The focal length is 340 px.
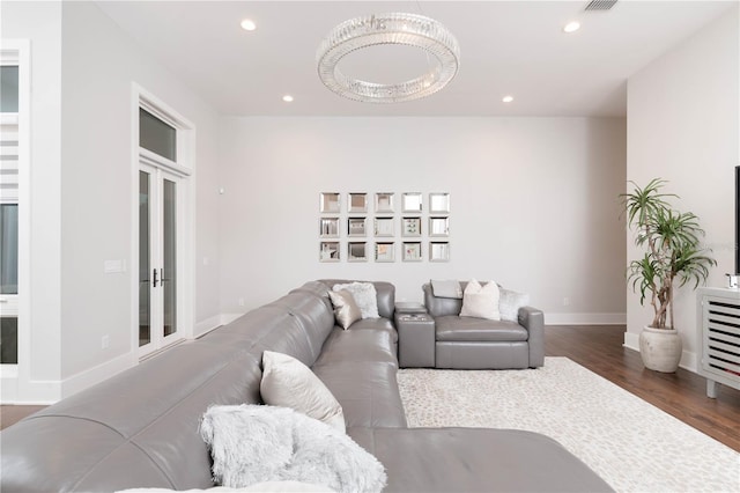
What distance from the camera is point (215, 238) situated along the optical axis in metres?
5.62

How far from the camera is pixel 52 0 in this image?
9.05 feet

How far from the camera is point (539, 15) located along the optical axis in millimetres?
3174

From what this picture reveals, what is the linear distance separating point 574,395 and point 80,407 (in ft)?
10.9

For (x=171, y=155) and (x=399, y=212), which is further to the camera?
(x=399, y=212)

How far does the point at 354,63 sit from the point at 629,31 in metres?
2.89

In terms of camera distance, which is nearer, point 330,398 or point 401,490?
point 401,490

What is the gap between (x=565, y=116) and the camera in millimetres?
5633

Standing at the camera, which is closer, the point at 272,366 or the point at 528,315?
the point at 272,366

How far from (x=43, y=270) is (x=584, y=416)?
4.39 m

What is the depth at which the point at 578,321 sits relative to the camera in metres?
5.68

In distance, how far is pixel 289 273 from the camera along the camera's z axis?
5746 millimetres

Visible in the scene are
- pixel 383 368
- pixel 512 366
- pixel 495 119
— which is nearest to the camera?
pixel 383 368

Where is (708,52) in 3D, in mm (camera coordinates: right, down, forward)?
(3390, -1941, 3381)

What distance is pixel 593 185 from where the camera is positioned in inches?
224

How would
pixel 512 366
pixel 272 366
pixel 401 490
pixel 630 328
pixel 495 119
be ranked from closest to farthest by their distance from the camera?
pixel 401 490, pixel 272 366, pixel 512 366, pixel 630 328, pixel 495 119

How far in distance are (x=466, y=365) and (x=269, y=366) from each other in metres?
2.75

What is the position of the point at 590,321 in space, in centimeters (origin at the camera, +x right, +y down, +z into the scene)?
(370, 125, 567)

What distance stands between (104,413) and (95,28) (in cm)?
384

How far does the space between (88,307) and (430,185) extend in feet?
15.6

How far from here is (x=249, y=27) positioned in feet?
11.0

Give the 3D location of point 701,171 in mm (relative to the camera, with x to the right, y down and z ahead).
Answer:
(3391, -763, 3453)

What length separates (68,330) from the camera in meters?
2.81
